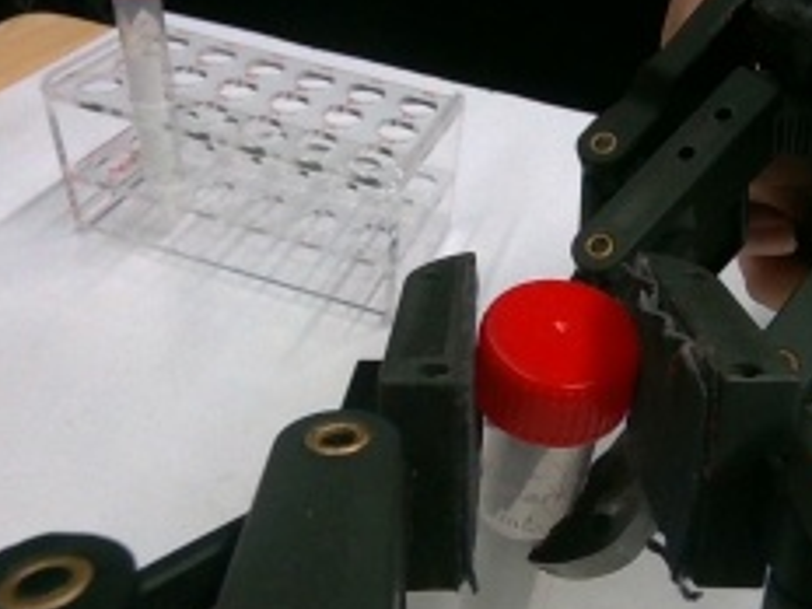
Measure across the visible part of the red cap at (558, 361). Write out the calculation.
Physical size ≈ 2.2 cm
Edges: (558, 281), (558, 446)
Size in the image = 446 − 281 = 165 px
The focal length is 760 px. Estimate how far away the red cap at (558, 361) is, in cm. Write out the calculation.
Depth = focal length × physical size ÷ size in the image = 760 × 2.2 ÷ 165 = 10.1 cm
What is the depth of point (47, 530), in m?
0.235
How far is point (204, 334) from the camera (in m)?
0.305
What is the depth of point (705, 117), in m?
0.145
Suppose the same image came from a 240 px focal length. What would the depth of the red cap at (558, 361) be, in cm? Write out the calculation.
Depth = focal length × physical size ÷ size in the image = 240 × 2.2 ÷ 165 = 3.2 cm
